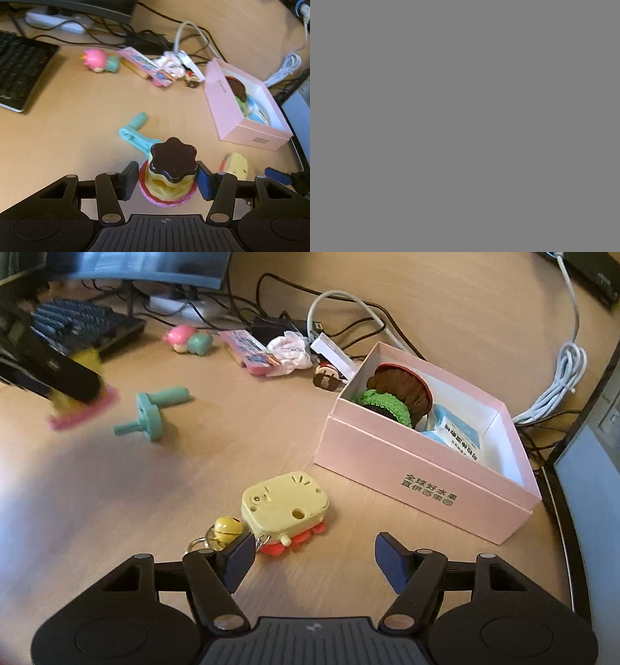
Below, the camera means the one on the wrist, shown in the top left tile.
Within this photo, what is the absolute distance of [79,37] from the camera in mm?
339

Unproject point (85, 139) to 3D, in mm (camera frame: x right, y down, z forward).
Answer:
(-91, 18, 225)

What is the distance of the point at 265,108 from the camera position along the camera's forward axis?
0.430 meters

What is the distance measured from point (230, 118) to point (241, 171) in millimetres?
98

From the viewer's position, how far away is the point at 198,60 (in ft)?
1.552

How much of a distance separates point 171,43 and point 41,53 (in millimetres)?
297

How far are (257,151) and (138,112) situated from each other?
0.269 m

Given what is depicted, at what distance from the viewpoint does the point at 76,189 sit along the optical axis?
3.18 inches

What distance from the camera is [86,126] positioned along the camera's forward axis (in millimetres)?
237

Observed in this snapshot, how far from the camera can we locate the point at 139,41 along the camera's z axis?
0.365 meters

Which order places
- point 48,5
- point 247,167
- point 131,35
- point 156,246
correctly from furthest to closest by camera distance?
point 131,35, point 247,167, point 48,5, point 156,246

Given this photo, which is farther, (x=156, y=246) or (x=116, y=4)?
(x=116, y=4)

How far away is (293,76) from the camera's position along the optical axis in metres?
0.468

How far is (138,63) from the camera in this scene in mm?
326

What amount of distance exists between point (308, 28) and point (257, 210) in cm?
59.0

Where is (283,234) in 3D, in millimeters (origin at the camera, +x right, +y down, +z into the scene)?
(44, 39, 44)

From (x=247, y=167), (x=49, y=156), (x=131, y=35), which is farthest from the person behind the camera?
(x=131, y=35)

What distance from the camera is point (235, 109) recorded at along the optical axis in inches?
11.70

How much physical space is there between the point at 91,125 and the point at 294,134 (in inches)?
20.70

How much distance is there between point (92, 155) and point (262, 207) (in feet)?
0.652

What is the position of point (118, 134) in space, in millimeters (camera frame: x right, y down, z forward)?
(-51, 12, 249)

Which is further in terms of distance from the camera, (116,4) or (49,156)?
(116,4)

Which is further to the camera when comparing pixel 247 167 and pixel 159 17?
pixel 159 17
